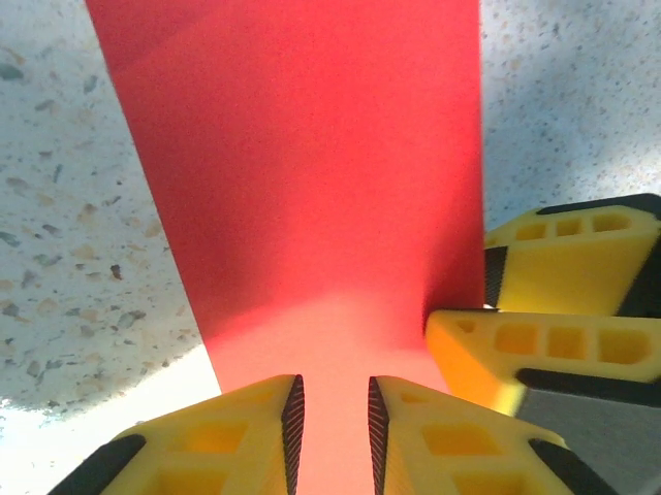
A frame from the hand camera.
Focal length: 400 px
**is the point at (530, 378) further away than 4 cm from cam
True or false?**
True.

**Estimate the camera's range to the point at (9, 154). Tell me briefly.**
Depth: 7.4 cm.

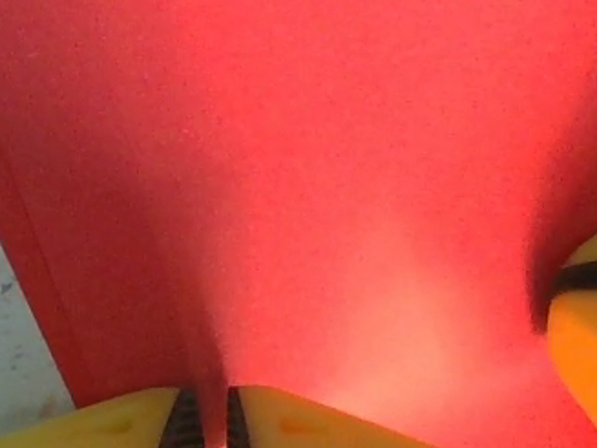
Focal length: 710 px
**is the point at (311, 187) further away than 5 cm from cam
True or false?**
True.

**Estimate the camera's range to the point at (10, 311). Tell me briefly.**
Depth: 7.6 cm.

